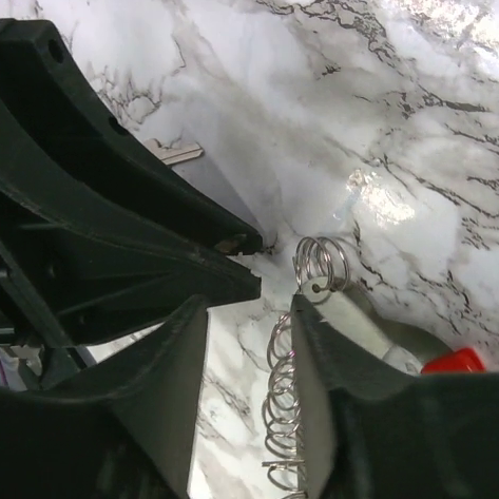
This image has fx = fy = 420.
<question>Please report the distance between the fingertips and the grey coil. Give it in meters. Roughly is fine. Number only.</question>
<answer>0.05</answer>
